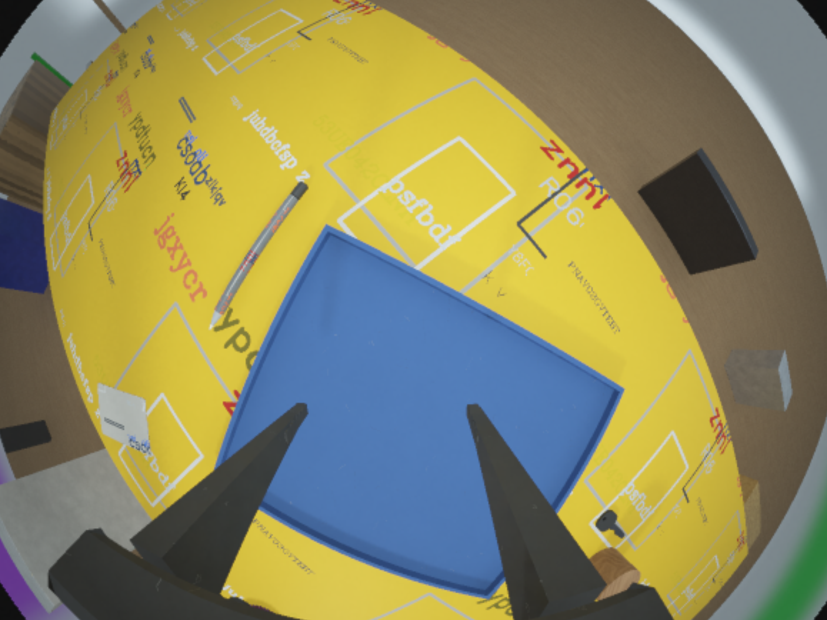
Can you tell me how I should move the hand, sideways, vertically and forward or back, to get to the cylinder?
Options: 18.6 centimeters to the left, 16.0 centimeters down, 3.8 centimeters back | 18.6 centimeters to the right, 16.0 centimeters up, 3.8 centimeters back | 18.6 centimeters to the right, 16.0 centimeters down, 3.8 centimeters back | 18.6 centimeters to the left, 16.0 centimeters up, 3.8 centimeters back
18.6 centimeters to the right, 16.0 centimeters down, 3.8 centimeters back

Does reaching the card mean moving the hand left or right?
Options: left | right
left

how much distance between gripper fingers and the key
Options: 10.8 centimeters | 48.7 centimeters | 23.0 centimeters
23.0 centimeters

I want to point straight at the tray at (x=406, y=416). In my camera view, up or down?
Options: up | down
down

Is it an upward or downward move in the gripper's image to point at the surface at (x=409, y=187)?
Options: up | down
up

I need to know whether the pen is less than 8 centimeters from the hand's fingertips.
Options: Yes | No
No

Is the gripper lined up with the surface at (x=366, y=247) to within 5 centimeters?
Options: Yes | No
No

